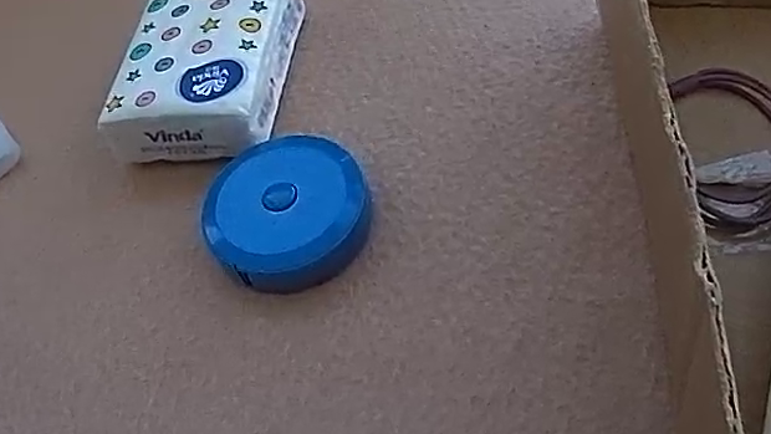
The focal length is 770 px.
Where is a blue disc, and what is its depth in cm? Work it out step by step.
Location: (290, 207)
Endpoints: (210, 247), (365, 181)
Span in pixels = sqrt((365 - 210)**2 + (247 - 181)**2) = 168 px
Real span ~ 4.8 cm
Distance from the camera = focal length * real span / span in pixels = 770 * 4.8 / 168 = 22.0 cm
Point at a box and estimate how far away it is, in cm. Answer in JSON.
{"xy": [200, 77], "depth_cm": 23.3}
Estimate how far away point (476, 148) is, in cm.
22.6
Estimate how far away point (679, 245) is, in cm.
14.3
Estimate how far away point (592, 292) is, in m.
0.194
